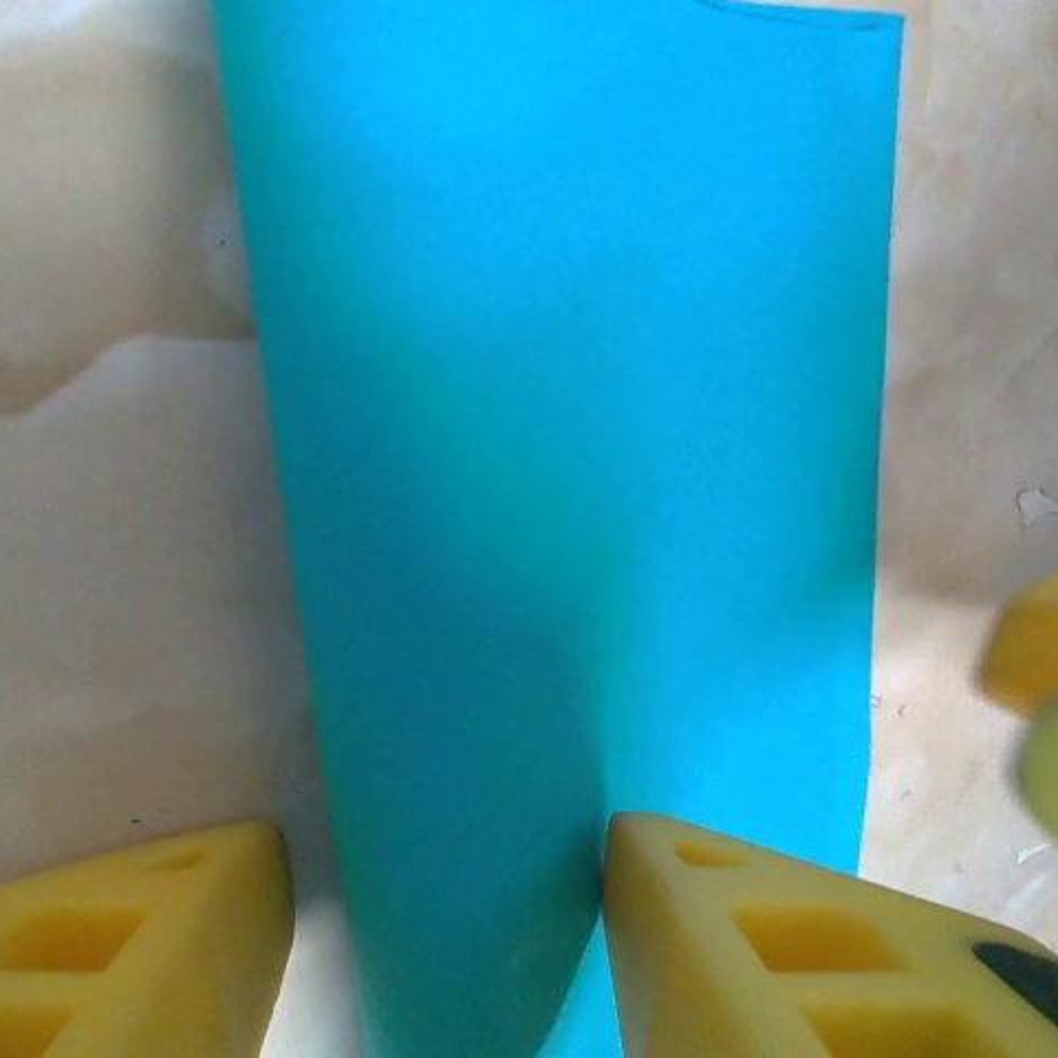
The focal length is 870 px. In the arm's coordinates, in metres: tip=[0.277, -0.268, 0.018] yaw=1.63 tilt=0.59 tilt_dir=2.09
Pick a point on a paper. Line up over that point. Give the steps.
Paper: at (580, 441)
Spot straight below the gripper: (438, 853)
Gap right in the image ≈ 0.018 m
Gap up in the image ≈ 0.043 m
Image right, in the arm's axes = (cos(yaw), sin(yaw)) = (cos(1.63), sin(1.63)) = (-0.059, 0.998)
Image up, in the arm's axes = (-sin(yaw), cos(yaw)) = (-0.998, -0.059)
Move = gap right × image right + gap up × image up = 0.018 × (-0.059, 0.998) + 0.043 × (-0.998, -0.059) = (-0.044, 0.015) m
Goal = tip + move = (0.277, -0.268) + (-0.044, 0.015) = (0.233, -0.253) m
Length of the move = √((-0.044)² + 0.015²) = 0.046 m
Lined up to begin with (within 0.02 m)? 0.046 ≥ 0.02, so no
